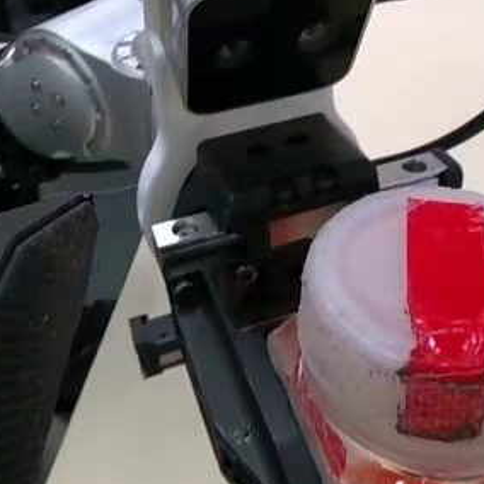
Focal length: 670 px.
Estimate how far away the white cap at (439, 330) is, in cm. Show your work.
True span ≈ 4.0 cm
Endpoints: (419, 473), (459, 192)
Apparent span = √((459 − 419)² + (473 − 192)²) = 284 px
Depth = focal length × true span / apparent span = 670 × 4.0 / 284 = 9.4 cm
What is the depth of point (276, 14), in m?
0.137
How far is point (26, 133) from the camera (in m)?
0.298
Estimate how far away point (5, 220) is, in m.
0.084
